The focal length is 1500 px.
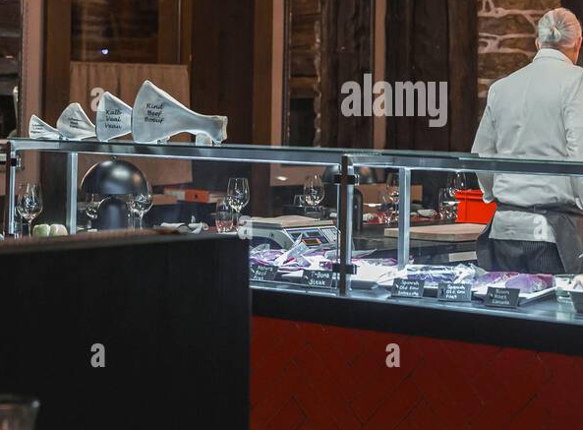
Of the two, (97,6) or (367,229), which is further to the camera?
(97,6)

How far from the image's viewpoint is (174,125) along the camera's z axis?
501cm

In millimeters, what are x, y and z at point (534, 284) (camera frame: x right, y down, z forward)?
(648, 187, 3982)

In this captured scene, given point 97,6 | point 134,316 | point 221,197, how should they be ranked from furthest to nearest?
point 97,6 > point 221,197 > point 134,316

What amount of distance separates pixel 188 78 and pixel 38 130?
3.69 metres

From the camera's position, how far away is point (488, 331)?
3.85 metres

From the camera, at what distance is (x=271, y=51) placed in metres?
9.22

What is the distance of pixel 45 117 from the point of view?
27.0ft

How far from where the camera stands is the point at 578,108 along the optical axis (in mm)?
4954

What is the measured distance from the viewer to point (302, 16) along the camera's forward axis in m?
9.39

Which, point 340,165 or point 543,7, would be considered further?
point 543,7

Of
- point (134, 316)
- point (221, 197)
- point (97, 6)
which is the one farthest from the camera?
point (97, 6)

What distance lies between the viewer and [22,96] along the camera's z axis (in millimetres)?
8049

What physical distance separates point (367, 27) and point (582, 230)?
568 centimetres

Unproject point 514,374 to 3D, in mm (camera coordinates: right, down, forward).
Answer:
(568, 406, 3809)

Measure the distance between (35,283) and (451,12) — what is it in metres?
7.27

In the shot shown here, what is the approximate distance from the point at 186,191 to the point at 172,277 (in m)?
2.10

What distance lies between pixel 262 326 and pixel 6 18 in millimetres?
4096

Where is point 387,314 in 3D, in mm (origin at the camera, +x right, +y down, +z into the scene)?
(262, 269, 4071)

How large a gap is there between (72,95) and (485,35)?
2.89m

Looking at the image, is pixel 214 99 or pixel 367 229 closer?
pixel 367 229

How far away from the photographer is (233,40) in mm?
9132

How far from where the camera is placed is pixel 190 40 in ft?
30.4
